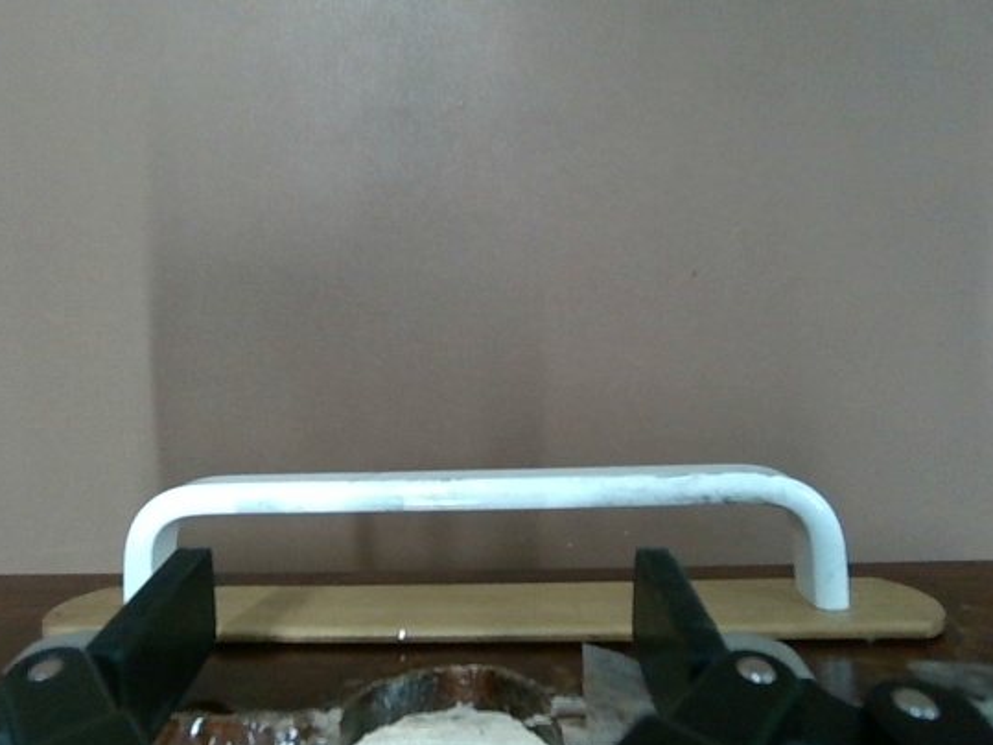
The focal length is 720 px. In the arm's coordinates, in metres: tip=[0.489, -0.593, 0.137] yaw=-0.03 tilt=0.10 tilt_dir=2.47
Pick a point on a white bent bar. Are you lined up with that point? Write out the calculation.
White bent bar: pixel (697, 484)
Where the gripper would land: (471, 449)
Error right in the picture ≈ 0.069 m
Error up in the picture ≈ 0.016 m (measured parallel to the ground, though from here the point appears below the landing spot)
Picture right, in the arm's axes = (cos(yaw), sin(yaw)) = (cos(-0.03), sin(-0.03)) = (1.000, -0.030)
Picture up, in the arm's axes = (-sin(yaw), cos(yaw)) = (0.030, 1.000)
Move = error right × picture right + error up × picture up = 0.069 × (1.000, -0.030) + 0.016 × (0.030, 1.000) = (0.069, 0.014) m
Goal = tip + move = (0.489, -0.593) + (0.069, 0.014) = (0.558, -0.579) m
Length of the move = √(0.069² + 0.014²) = 0.070 m
Lined up (within 0.02 m)? 0.070 ≥ 0.02, so no
